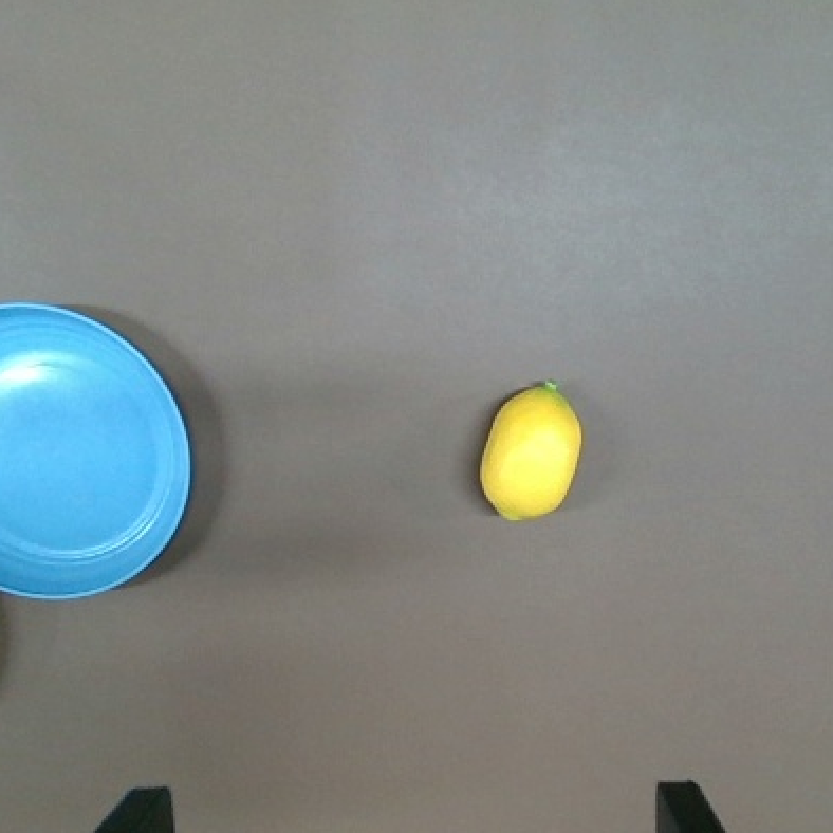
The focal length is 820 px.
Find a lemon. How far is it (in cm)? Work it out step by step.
Position in the image: (529, 449)
Edges: (511, 521), (552, 383)
Apparent size = sqrt((552 - 511)^2 + (521 - 383)^2) = 144 px
Actual size: about 9.2 cm
Distance from the camera = focal length * actual size / apparent size = 820 * 9.2 / 144 = 52.4 cm
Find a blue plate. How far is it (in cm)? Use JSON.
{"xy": [39, 449], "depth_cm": 55.2}
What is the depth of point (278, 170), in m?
0.52
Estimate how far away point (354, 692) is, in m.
0.61
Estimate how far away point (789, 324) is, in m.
0.55
